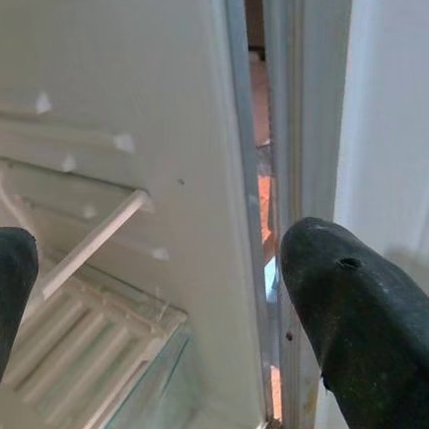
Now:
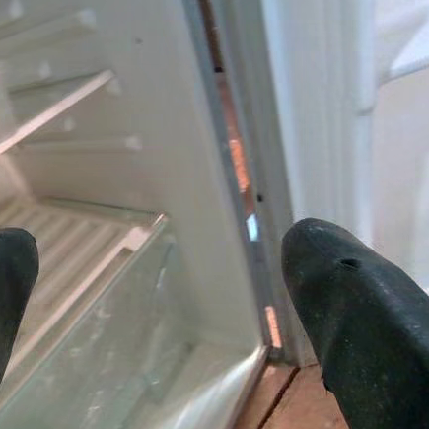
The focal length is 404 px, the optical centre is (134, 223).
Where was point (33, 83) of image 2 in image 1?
[54, 169]
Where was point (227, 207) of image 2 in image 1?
[252, 329]
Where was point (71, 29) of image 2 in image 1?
[105, 145]
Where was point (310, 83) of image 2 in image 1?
hidden
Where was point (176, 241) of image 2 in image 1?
[192, 332]
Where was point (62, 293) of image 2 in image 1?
[77, 414]
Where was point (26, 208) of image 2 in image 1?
hidden
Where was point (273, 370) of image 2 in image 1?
out of view
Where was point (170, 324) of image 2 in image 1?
[176, 404]
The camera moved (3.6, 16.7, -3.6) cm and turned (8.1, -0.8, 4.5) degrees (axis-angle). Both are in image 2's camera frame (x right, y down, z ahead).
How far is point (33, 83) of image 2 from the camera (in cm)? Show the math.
Match in image 1: (54, 169)
Lens distortion: small
With the camera's turn undone = (54, 169) rotated by (-8.1, 0.8, -4.5) degrees = (59, 233)
Disparity in y = 233 - 83 = 150 px
Pixels from centre = 233 - 223 = 10 px
Depth = (focal length · move down - pixels from centre · move ahead) / disparity = (404 · 16.7 - 10 · (-3.6)) / 150 = (6746.8 - (-36)) / 150 = 6782.8 / 150 = 45.2 cm
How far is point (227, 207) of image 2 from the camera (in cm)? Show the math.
Match in image 1: (252, 329)
Lens distortion: small
With the camera's turn undone = (252, 329) rotated by (-8.1, 0.8, -4.5) degrees = (275, 383)
Disparity in y = 383 - 207 = 176 px
Pixels from centre = 383 - 223 = 160 px
Depth = (focal length · move down - pixels from centre · move ahead) / disparity = (404 · 16.7 - 160 · (-3.6)) / 176 = (6746.8 - (-576)) / 176 = 7322.8 / 176 = 41.6 cm
